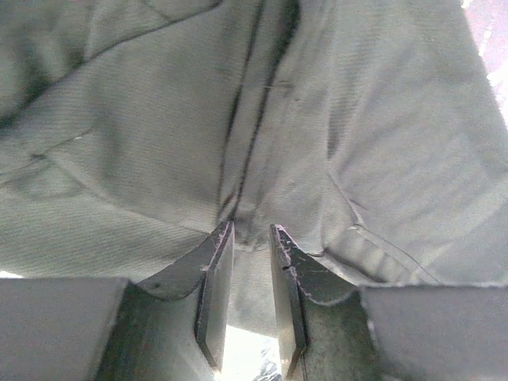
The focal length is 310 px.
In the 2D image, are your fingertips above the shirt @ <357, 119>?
No.
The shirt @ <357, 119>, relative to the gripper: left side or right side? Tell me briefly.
Right!
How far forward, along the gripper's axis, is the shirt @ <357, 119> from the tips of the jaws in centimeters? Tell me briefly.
Around 5.5 centimetres to go.
